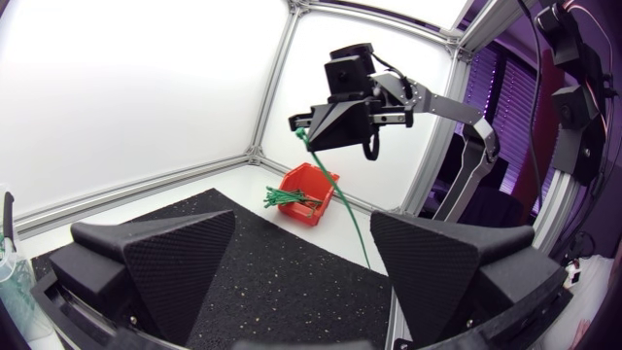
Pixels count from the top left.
How far into the scene is the red box at pixel [321, 210], counting from the camera?
=> Maybe 61.8 cm.
am i right that point [138, 166] is further from camera than point [402, 281]
(Y/N)
=> Y.
So how far away from us is point [320, 265] in this picture?
=> It's roughly 47.6 cm from the lens.
Can you tell how far point [212, 300] is from the camera?
=> Estimated at 29.8 cm.
the depth at point [336, 16]?
=> Roughly 78.5 cm from the viewpoint.
